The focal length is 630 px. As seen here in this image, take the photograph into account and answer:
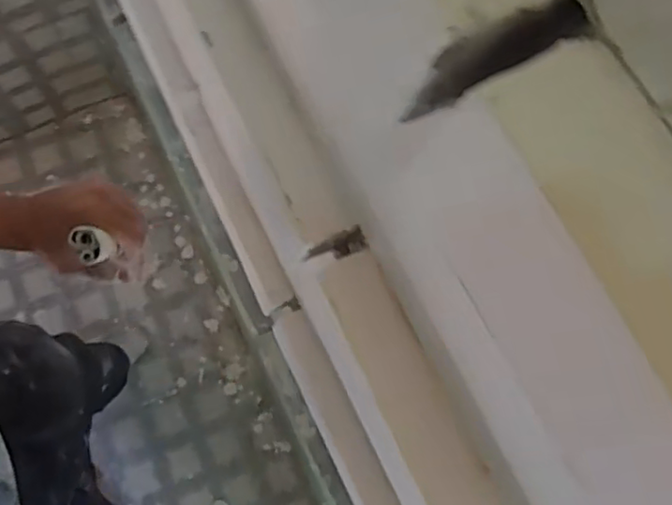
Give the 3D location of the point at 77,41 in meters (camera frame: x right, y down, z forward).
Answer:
(-0.562, -0.455, 1.260)

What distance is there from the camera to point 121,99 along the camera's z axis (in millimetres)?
1556

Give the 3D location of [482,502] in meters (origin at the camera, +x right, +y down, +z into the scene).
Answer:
(0.089, 0.159, 0.439)

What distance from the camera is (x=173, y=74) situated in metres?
0.757

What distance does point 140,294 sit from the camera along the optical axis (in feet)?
4.864

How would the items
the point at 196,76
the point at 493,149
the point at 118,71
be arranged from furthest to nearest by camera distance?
the point at 118,71, the point at 196,76, the point at 493,149

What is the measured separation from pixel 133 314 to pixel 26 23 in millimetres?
696

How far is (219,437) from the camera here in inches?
57.42

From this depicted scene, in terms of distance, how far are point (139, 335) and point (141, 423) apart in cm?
19.7

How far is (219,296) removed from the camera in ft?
4.993

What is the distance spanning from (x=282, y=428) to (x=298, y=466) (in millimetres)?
87

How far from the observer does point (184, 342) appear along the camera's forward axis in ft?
4.842

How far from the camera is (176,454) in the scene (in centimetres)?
143.1

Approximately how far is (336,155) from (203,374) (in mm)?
1124

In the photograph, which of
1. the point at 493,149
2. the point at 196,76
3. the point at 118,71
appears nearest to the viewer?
the point at 493,149

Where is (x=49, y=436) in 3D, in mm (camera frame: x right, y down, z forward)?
(-240, 152, 503)

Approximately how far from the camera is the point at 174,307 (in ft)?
4.892

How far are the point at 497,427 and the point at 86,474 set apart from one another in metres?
0.405

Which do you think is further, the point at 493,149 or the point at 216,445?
the point at 216,445

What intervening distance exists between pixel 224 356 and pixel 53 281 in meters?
0.446

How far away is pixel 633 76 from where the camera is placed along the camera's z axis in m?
0.189
